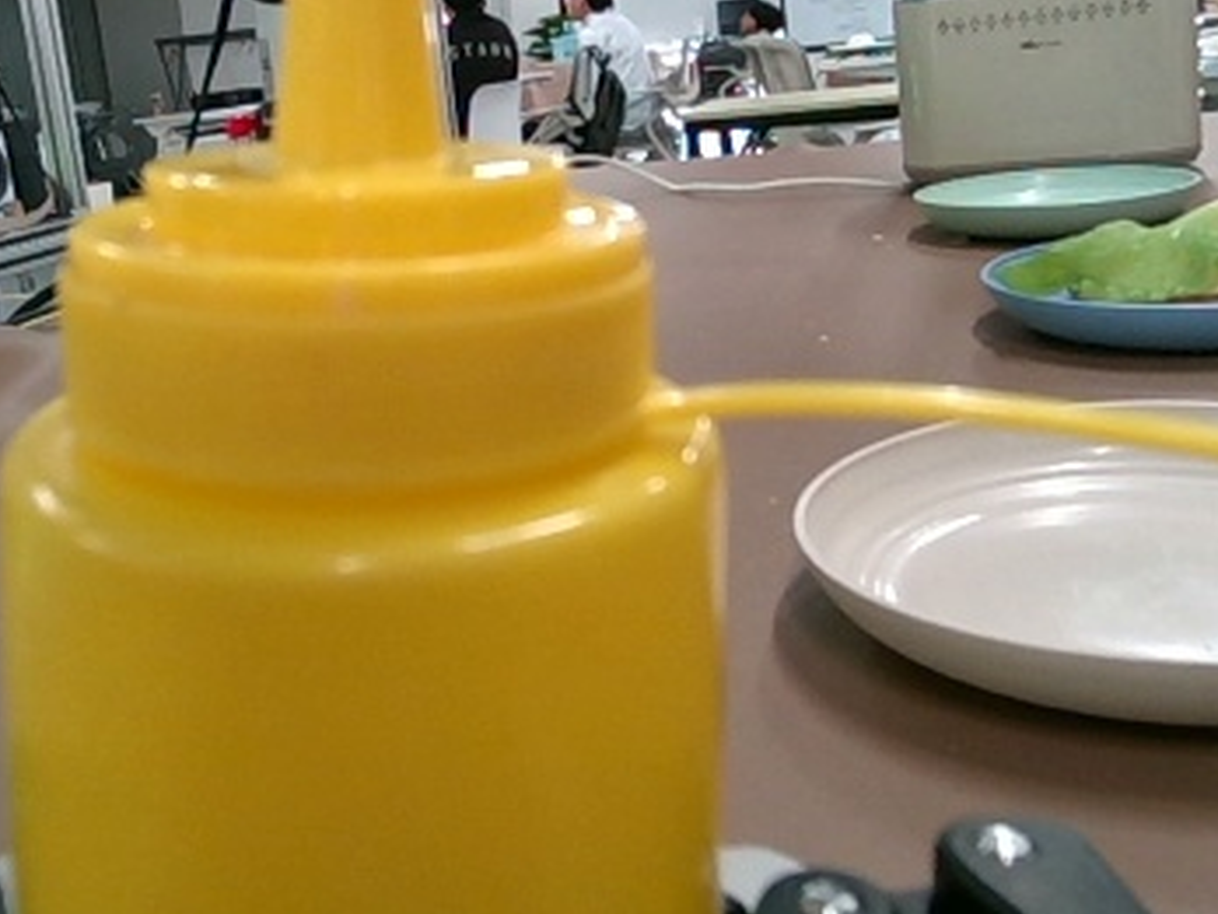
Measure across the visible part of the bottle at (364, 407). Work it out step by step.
Actual span ≈ 4.2 cm
Opposite edges: (50, 407), (673, 407)
Span in the image = 673 - 50 = 623 px
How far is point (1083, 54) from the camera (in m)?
1.135
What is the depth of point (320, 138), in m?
0.088
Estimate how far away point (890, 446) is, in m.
0.453
